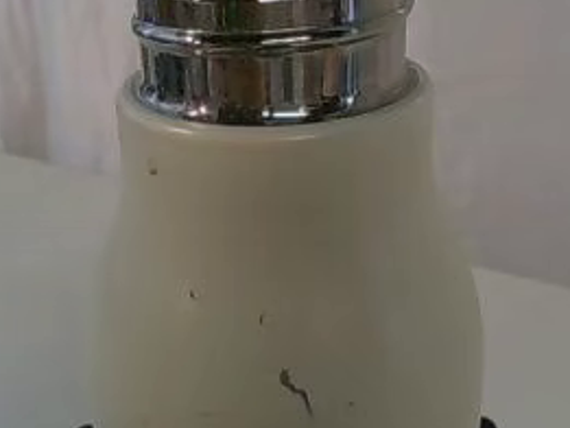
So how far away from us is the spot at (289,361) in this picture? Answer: approx. 12.7 cm
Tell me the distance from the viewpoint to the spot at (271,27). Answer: approx. 11.4 cm
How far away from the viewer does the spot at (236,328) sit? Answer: approx. 12.6 cm
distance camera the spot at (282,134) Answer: approx. 11.6 cm
